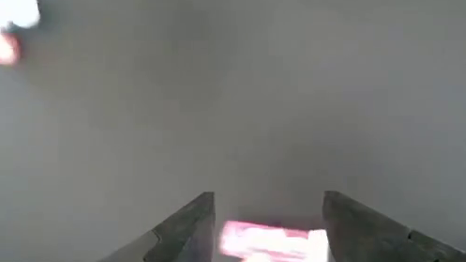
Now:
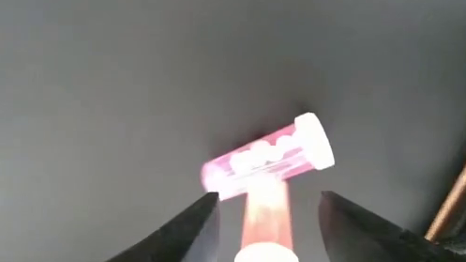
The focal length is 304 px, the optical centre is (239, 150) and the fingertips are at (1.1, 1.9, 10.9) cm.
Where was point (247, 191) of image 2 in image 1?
[246, 257]
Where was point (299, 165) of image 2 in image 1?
out of view
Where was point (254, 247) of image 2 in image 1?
out of view
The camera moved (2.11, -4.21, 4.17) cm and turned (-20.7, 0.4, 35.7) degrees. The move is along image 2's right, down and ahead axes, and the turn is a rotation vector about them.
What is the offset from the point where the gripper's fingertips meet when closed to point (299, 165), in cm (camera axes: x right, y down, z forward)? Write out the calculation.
Same point in image 1: out of view, so can't triangulate
Estimated depth ~ 14.3 cm
Right of the camera = (x - centre x) * depth / focal length = (299 - 239) * 14.3 / 304 = 2.8 cm
Down from the camera = (y - centre y) * depth / focal length = (165 - 150) * 14.3 / 304 = 0.7 cm
From the fingertips = (right, down, depth) - fingertips = (2.8, 0.7, 14.3) - (1.1, 1.9, 10.9) = (1.7, -1.2, 3.4) cm
Between the fingers? no
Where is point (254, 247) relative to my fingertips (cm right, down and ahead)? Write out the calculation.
Same point in image 1: out of view, so can't triangulate
Estimated depth ~ 12.4 cm
Right of the camera = (x - centre x) * depth / focal length = (254 - 239) * 12.4 / 304 = 0.6 cm
Down from the camera = (y - centre y) * depth / focal length = (247 - 150) * 12.4 / 304 = 4.0 cm
From the fingertips = (right, down, depth) - fingertips = (0.6, 4.0, 12.4) - (1.1, 1.9, 10.9) = (-0.5, 2.1, 1.5) cm
Between the fingers? no
